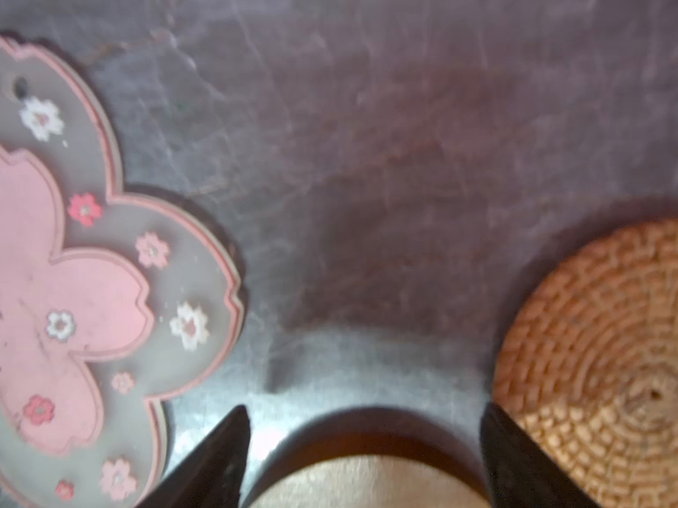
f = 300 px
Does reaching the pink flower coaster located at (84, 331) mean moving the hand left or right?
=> That's left.
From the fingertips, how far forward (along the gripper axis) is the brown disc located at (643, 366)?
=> The brown disc located at (643, 366): 11 mm.
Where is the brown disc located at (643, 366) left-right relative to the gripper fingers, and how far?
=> Close to 94 mm right.
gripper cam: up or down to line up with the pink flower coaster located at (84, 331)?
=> Should be up.
